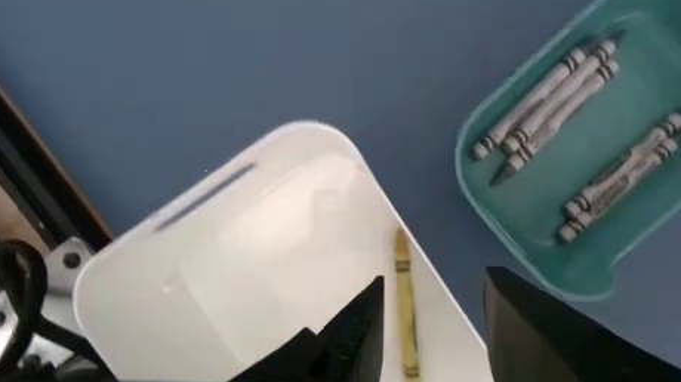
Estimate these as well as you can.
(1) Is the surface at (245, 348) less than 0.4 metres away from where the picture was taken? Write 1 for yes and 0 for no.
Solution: 1
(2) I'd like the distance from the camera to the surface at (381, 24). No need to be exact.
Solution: 0.26 metres
